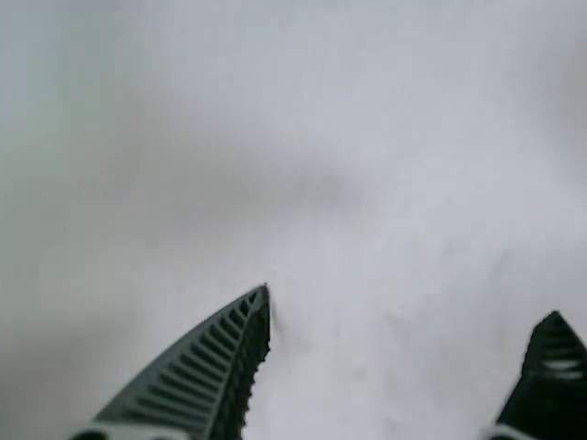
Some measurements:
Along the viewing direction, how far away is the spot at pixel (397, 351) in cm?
17.3 cm

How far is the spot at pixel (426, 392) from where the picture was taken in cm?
17.3 cm

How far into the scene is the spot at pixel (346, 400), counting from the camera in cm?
17.1 cm

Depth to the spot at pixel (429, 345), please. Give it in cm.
17.3 cm

